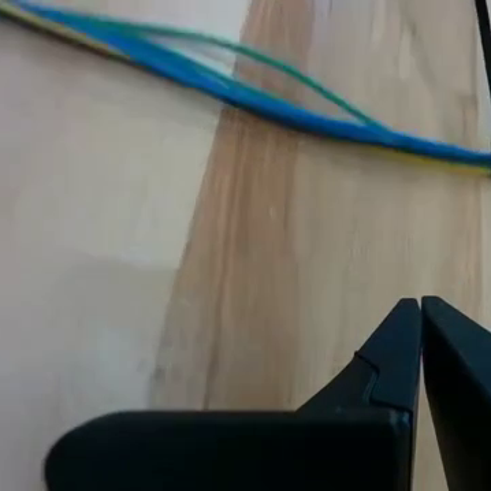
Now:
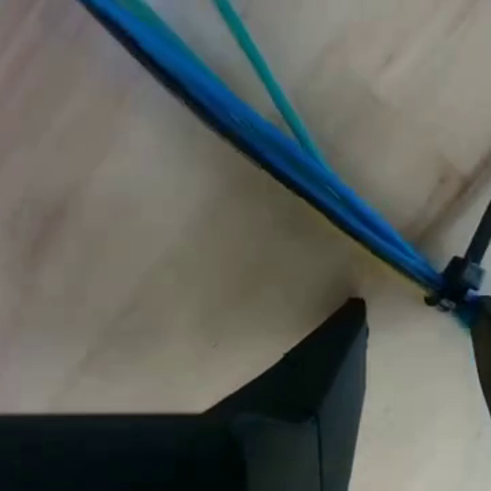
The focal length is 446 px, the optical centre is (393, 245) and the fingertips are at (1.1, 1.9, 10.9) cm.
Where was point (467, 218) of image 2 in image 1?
[483, 116]
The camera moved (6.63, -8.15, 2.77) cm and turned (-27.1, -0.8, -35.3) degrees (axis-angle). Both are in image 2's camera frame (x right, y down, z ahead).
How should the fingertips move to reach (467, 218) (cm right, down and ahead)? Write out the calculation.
Same point in image 1: (483, 116)
Lens distortion: small
Without the rotation = (483, 116) rotated by (27.1, 0.8, 35.3) degrees = (660, -45)
Parallax in y = -45 - 218 = -263 px
Pixels from centre = -45 - 245 = -290 px
Depth = (focal length × move down - pixels from centre × move ahead) / parallax = (446 × (-8.15) - (-290) × 2.77) / (-263) = (-3634.9 - (-803.3)) / (-263) = -2831.6 / (-263) = 10.8 cm
Right of the camera = (x - centre x) × depth / focal length = (467 - 393) × 10.8 / 446 = 1.8 cm
Down from the camera = (y - centre y) × depth / focal length = (218 - 245) × 10.8 / 446 = -0.7 cm
From the fingertips = (right, down, depth) - fingertips = (1.8, -0.7, 10.8) - (1.1, 1.9, 10.9) = (0.7, -2.6, -0.1) cm
Between the fingers? no
